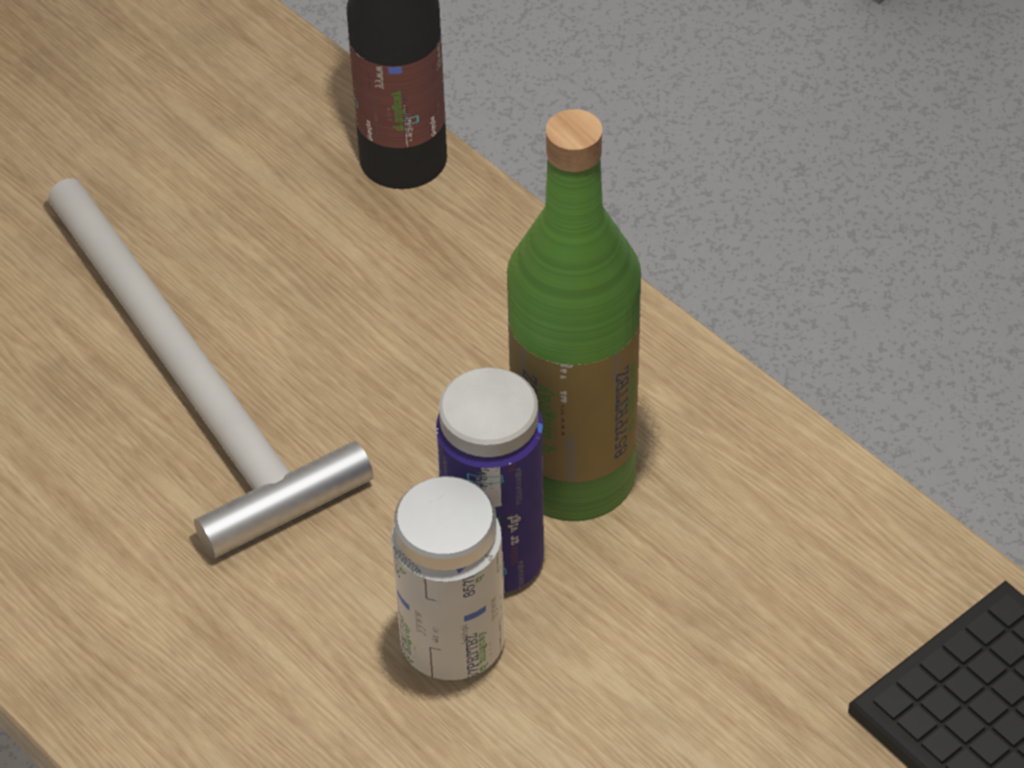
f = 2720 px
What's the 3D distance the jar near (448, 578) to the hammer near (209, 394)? Around 0.26 meters.
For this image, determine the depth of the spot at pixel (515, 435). Depth: 1.51 meters.
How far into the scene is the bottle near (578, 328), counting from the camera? I'd estimate 1.52 meters.
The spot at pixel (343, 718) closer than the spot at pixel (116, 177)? Yes.
